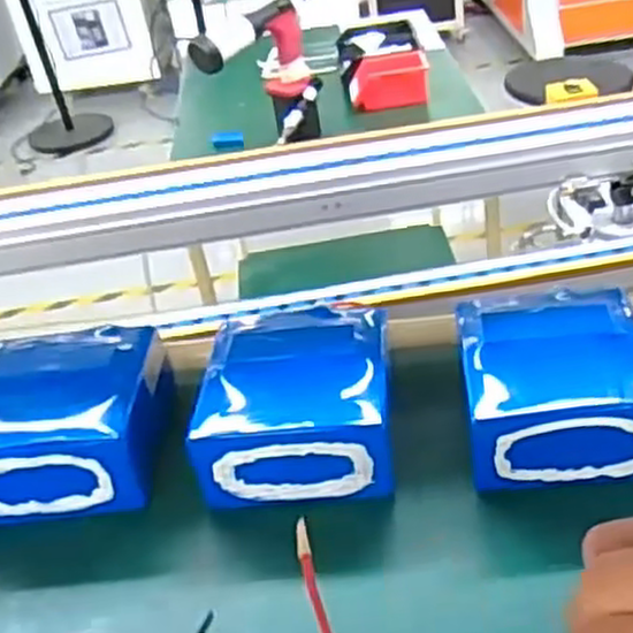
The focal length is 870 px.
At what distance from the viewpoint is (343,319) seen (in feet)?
2.256

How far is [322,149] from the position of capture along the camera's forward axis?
1.514 m

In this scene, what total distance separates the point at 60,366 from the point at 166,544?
0.163 metres

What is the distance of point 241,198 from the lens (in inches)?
62.70

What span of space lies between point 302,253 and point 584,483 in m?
1.680

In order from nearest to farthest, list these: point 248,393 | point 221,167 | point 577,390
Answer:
1. point 577,390
2. point 248,393
3. point 221,167

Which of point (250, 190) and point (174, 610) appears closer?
point (174, 610)

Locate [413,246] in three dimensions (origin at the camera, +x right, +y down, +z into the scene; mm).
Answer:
(254, -181, 2255)

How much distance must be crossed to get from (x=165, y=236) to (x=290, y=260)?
65.1 centimetres

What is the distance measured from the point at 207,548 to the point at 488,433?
221 millimetres

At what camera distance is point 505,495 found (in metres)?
0.618

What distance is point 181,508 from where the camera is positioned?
67.0 cm

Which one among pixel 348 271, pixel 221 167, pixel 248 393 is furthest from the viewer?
pixel 348 271

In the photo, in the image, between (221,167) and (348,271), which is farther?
(348,271)

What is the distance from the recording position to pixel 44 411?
68.3cm

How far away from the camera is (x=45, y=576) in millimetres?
636

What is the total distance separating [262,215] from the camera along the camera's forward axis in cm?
161.6

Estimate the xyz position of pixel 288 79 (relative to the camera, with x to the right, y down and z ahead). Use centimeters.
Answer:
(-4.5, -39.4, 147.7)

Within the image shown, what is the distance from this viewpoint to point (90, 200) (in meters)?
1.541

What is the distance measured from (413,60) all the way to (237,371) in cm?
107.7

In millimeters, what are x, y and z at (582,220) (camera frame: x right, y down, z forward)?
(432, -157, 1382)

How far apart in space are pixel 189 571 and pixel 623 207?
0.907 metres
